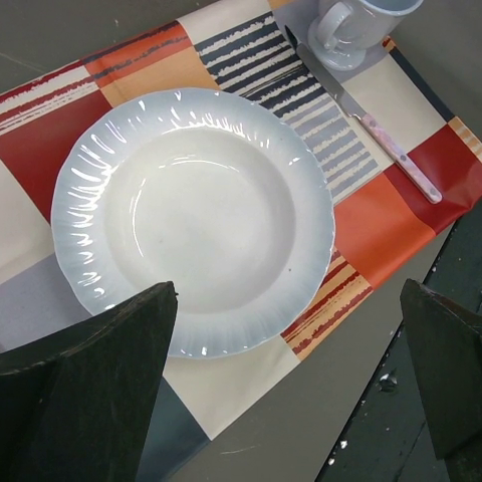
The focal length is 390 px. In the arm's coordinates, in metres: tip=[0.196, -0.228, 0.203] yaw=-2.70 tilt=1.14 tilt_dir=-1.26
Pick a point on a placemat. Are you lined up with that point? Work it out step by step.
Placemat: at (16, 138)
Where the gripper would land if lowered vertically: (233, 316)
Error right in the picture ≈ -0.170 m
Error up in the picture ≈ 0.131 m
Picture right, in the arm's axes = (cos(yaw), sin(yaw)) = (cos(-2.70), sin(-2.70)) = (-0.904, -0.427)
Picture up, in the arm's axes = (-sin(yaw), cos(yaw)) = (0.427, -0.904)
Move = error right × picture right + error up × picture up = -0.170 × (-0.904, -0.427) + 0.131 × (0.427, -0.904) = (0.210, -0.046) m
Goal = tip + move = (0.196, -0.228) + (0.210, -0.046) = (0.406, -0.274) m
Length of the move = √(0.210² + (-0.046)²) = 0.215 m
Lined up (within 0.02 m)? 0.215 ≥ 0.02, so no
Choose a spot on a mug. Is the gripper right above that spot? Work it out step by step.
Mug: at (349, 25)
Where the gripper would land if lowered vertically: (233, 316)
Error right in the picture ≈ 0.085 m
Error up in the picture ≈ 0.244 m
Picture right, in the arm's axes = (cos(yaw), sin(yaw)) = (cos(-2.70), sin(-2.70)) = (-0.904, -0.427)
Picture up, in the arm's axes = (-sin(yaw), cos(yaw)) = (0.427, -0.904)
Move = error right × picture right + error up × picture up = 0.085 × (-0.904, -0.427) + 0.244 × (0.427, -0.904) = (0.027, -0.257) m
Goal = tip + move = (0.196, -0.228) + (0.027, -0.257) = (0.223, -0.485) m
Length of the move = √(0.027² + (-0.257)²) = 0.258 m
Lined up (within 0.02 m)? 0.258 ≥ 0.02, so no
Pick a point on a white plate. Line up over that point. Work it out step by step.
White plate: at (189, 188)
Where the gripper would land if lowered vertically: (233, 316)
Error right in the picture ≈ -0.039 m
Error up in the picture ≈ 0.105 m
Picture right, in the arm's axes = (cos(yaw), sin(yaw)) = (cos(-2.70), sin(-2.70)) = (-0.904, -0.427)
Picture up, in the arm's axes = (-sin(yaw), cos(yaw)) = (0.427, -0.904)
Move = error right × picture right + error up × picture up = -0.039 × (-0.904, -0.427) + 0.105 × (0.427, -0.904) = (0.080, -0.078) m
Goal = tip + move = (0.196, -0.228) + (0.080, -0.078) = (0.276, -0.306) m
Length of the move = √(0.080² + (-0.078)²) = 0.112 m
Lined up before the move (within 0.02 m)? 0.112 ≥ 0.02, so no
